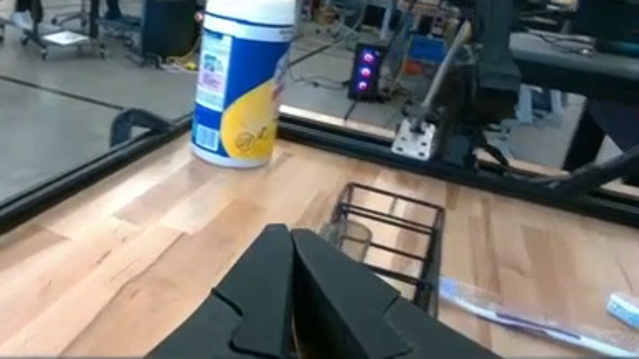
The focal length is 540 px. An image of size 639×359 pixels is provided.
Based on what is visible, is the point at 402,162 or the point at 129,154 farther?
the point at 402,162

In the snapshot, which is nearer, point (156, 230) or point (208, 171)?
point (156, 230)

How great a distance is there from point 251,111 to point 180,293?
29.2cm

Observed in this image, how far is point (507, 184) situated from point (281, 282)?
659 mm

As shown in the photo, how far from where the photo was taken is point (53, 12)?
4256 mm

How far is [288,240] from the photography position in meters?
0.10

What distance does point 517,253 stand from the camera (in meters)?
0.56

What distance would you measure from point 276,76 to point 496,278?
0.32 m

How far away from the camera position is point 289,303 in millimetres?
79

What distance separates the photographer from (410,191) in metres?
0.64

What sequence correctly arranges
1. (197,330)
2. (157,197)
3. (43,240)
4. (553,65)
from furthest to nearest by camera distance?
(553,65), (157,197), (43,240), (197,330)

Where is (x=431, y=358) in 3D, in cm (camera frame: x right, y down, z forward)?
(1.2, 1.9, 6.1)

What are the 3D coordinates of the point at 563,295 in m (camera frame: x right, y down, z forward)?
(0.208, 0.099, 0.502)

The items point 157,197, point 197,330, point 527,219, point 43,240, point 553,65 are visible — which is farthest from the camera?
point 553,65

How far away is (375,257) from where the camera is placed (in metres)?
0.49

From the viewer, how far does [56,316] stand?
352 mm

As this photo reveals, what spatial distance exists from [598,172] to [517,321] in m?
0.35

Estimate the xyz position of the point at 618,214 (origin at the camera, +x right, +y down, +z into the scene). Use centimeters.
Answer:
(35.1, 4.0, 69.5)

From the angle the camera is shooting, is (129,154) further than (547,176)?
No

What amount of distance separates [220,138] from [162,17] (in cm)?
377.9

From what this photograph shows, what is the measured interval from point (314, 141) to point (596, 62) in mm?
789

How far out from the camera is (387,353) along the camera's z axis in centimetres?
6.3

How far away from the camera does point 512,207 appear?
0.66 meters
